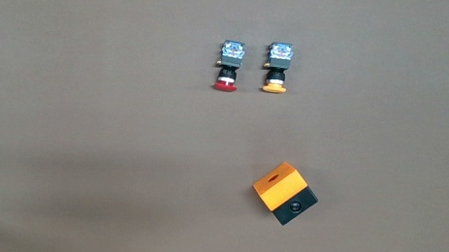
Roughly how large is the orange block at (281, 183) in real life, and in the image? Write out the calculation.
Physical size ≈ 7.0 cm
Edges: (262, 198), (298, 172)
Apparent size = sqrt((298 - 262)^2 + (198 - 172)^2) = 44 px
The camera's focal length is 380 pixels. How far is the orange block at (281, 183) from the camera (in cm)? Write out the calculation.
Distance from the camera = focal length * physical size / apparent size = 380 * 7.0 / 44 = 60.5 cm
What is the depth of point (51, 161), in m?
0.681
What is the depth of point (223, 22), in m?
0.626
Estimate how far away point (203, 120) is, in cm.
65.7
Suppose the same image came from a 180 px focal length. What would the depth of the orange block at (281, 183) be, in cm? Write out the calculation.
Distance from the camera = focal length * physical size / apparent size = 180 * 7.0 / 44 = 28.6 cm
